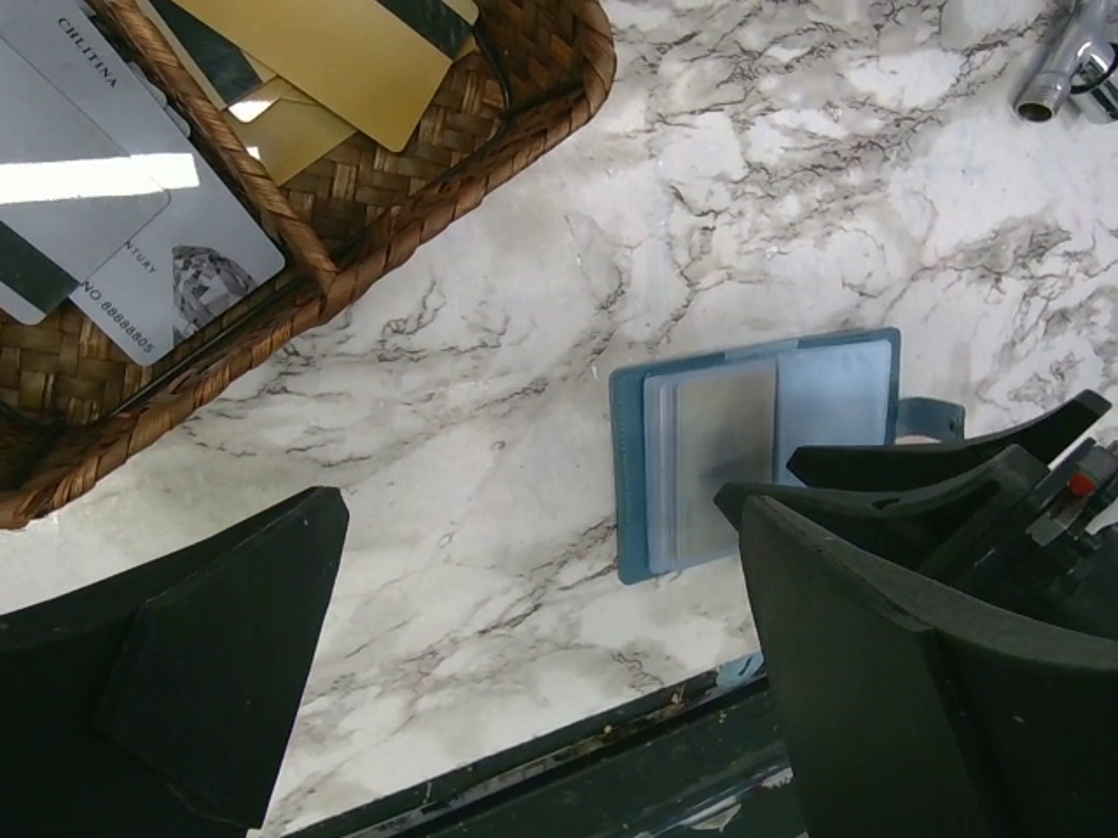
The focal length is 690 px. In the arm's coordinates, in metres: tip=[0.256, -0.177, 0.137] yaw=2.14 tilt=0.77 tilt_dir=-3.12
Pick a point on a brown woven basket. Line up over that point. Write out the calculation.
Brown woven basket: pixel (351, 219)
Spot straight below the gripper: (400, 407)
Gap right in the image ≈ -0.014 m
Gap up in the image ≈ 0.067 m
Image right, in the arm's axes = (cos(yaw), sin(yaw)) = (cos(2.14), sin(2.14)) = (-0.539, 0.842)
Image up, in the arm's axes = (-sin(yaw), cos(yaw)) = (-0.842, -0.539)
Move = gap right × image right + gap up × image up = -0.014 × (-0.539, 0.842) + 0.067 × (-0.842, -0.539) = (-0.049, -0.048) m
Goal = tip + move = (0.256, -0.177) + (-0.049, -0.048) = (0.207, -0.225) m
Length of the move = √((-0.049)² + (-0.048)²) = 0.069 m
Lined up already (within 0.02 m)? 0.069 ≥ 0.02, so no
